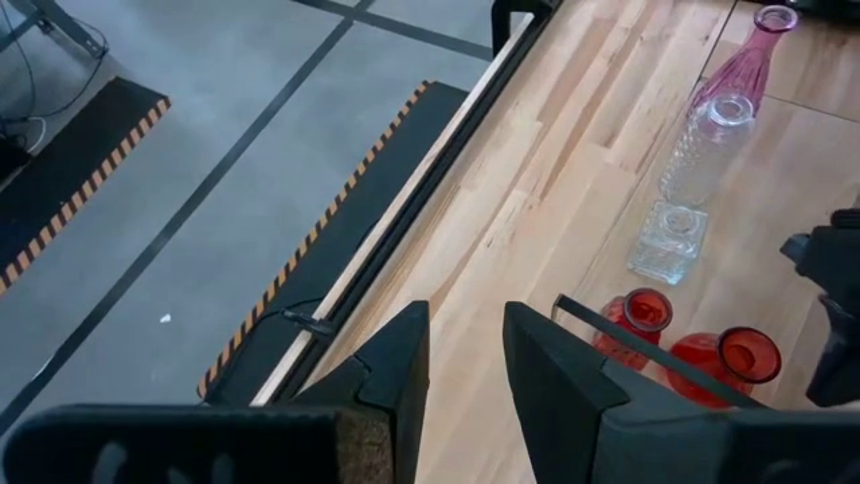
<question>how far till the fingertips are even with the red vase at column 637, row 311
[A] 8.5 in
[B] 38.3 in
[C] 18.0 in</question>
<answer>[A]</answer>
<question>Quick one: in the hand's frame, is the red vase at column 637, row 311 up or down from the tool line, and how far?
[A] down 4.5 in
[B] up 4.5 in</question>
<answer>[A]</answer>
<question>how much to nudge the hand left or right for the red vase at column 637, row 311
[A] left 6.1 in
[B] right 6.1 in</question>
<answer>[B]</answer>
